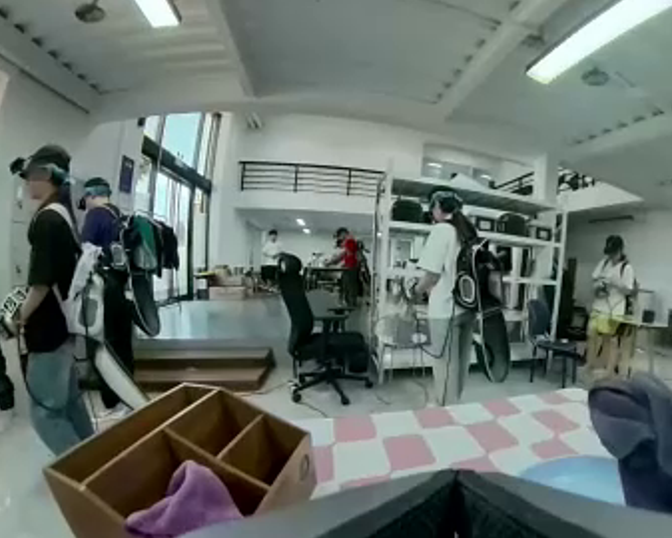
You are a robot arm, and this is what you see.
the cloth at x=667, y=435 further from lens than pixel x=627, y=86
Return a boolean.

false

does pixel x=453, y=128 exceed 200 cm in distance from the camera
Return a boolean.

true

